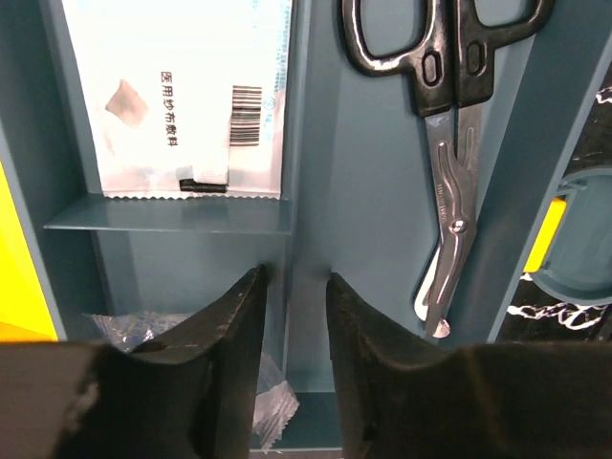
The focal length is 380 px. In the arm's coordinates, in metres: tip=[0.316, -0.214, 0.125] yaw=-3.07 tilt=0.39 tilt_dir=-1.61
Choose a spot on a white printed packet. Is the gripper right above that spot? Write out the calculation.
White printed packet: at (184, 76)
Going straight down, the gripper lands at: (294, 279)
Gap right in the image: about -0.032 m
Gap up in the image: about 0.075 m
Image right, in the arm's axes = (cos(yaw), sin(yaw)) = (cos(-3.07), sin(-3.07)) = (-0.997, -0.072)
Image up, in the arm's axes = (-sin(yaw), cos(yaw)) = (0.072, -0.997)
Move = gap right * image right + gap up * image up = -0.032 * (-0.997, -0.072) + 0.075 * (0.072, -0.997) = (0.037, -0.072) m
Goal = tip + move = (0.316, -0.214) + (0.037, -0.072) = (0.353, -0.286) m
Length of the move = sqrt(0.037^2 + (-0.072)^2) = 0.081 m
Lined up (within 0.02 m)? 0.081 >= 0.02, so no
